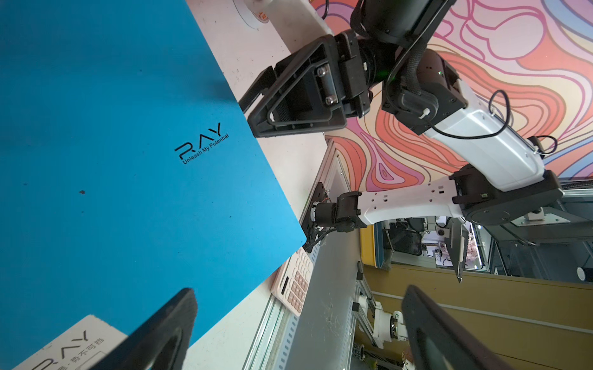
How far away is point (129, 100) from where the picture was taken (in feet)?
0.443

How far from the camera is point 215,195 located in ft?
0.533

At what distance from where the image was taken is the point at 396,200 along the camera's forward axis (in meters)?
0.444

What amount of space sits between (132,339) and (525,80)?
786mm

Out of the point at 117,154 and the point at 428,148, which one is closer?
the point at 117,154

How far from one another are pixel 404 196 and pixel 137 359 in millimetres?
463

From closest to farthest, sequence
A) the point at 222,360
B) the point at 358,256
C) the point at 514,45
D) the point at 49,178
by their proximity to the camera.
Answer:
the point at 49,178 < the point at 222,360 < the point at 514,45 < the point at 358,256

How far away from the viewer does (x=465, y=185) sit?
37.1 cm

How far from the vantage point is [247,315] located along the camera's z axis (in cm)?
37.4

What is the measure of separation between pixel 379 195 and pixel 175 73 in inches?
17.10

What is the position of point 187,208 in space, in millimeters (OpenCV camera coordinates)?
(-78, 16, 153)

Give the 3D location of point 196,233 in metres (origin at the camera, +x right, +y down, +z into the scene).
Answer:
(-0.073, 0.033, 0.156)

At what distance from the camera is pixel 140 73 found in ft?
0.453

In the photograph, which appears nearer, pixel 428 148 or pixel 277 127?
pixel 277 127

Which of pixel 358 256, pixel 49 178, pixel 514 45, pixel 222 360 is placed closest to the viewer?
pixel 49 178

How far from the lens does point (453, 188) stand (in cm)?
38.4

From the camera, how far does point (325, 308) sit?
2.095ft

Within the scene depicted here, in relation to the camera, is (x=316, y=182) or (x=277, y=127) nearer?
(x=277, y=127)

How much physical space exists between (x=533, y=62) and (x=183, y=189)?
74.4cm

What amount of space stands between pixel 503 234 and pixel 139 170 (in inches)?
32.41

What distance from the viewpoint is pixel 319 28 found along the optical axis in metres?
0.186

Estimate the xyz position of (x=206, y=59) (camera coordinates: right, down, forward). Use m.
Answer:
(-0.067, -0.088, 0.157)

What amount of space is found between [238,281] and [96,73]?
16.1cm
